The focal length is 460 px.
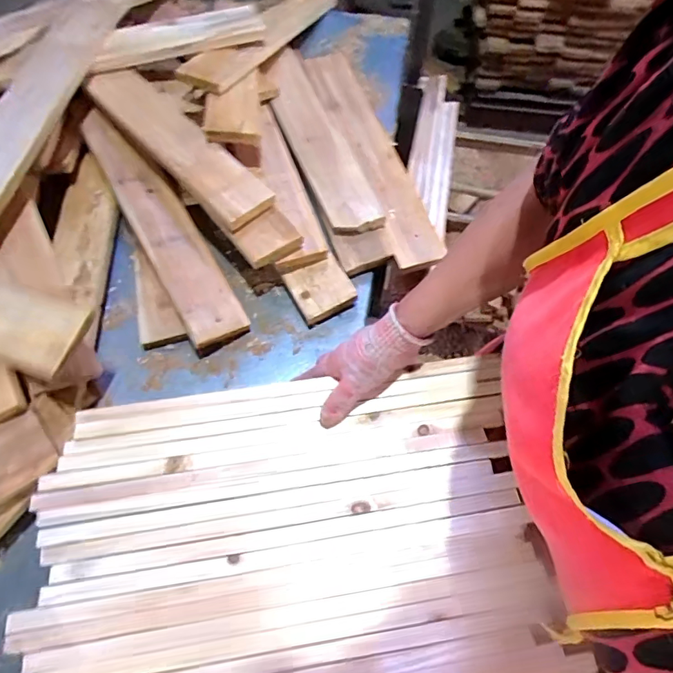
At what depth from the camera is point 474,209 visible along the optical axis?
4.246 feet

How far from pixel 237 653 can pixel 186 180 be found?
58.5 centimetres

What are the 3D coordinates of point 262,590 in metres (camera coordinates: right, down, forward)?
(-0.071, 0.242, 0.443)

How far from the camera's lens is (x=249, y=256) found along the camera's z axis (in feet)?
2.077

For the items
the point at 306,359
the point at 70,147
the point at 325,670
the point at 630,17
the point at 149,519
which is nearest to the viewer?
the point at 325,670

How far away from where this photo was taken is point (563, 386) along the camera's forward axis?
22.7 centimetres

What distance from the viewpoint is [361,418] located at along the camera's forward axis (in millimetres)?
513

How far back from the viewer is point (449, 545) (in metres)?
0.459

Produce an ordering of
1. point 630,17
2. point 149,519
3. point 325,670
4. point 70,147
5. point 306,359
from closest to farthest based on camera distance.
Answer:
point 325,670
point 149,519
point 306,359
point 70,147
point 630,17

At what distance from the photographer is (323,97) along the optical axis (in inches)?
33.78

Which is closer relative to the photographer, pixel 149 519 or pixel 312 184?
pixel 149 519

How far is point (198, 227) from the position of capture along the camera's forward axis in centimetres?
73.3

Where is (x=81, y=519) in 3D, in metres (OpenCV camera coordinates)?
(-0.259, 0.185, 0.471)

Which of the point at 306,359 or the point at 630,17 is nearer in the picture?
the point at 306,359

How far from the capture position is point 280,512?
472mm

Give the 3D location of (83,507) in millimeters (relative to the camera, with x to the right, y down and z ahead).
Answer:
(-259, 175, 476)

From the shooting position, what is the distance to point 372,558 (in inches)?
17.84

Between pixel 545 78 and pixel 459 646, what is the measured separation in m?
1.944

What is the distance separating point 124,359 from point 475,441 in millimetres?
465

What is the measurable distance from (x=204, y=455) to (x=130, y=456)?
79 millimetres

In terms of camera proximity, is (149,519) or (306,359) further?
(306,359)

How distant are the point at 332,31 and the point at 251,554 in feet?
3.341

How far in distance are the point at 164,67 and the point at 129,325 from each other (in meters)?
0.495
